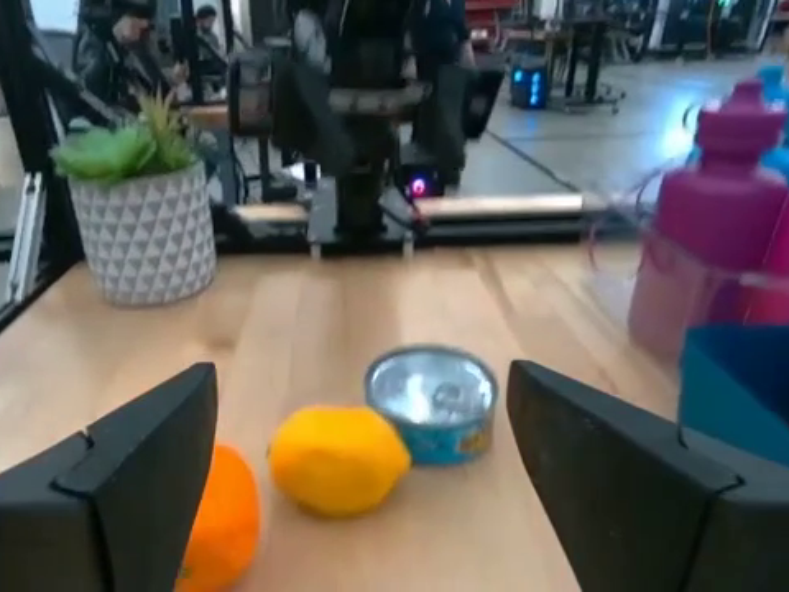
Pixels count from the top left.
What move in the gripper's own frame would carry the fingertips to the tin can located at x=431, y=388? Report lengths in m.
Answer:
0.062 m to the right, 0.124 m down and 0.204 m forward.
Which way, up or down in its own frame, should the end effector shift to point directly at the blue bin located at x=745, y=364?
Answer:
Down.
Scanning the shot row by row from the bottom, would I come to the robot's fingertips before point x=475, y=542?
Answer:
No.
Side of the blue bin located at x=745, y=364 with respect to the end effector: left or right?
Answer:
Right.
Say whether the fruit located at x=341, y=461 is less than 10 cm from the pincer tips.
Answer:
No.
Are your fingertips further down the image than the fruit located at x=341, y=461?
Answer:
No.
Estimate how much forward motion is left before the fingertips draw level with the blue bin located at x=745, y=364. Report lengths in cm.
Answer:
About 20.1 cm.
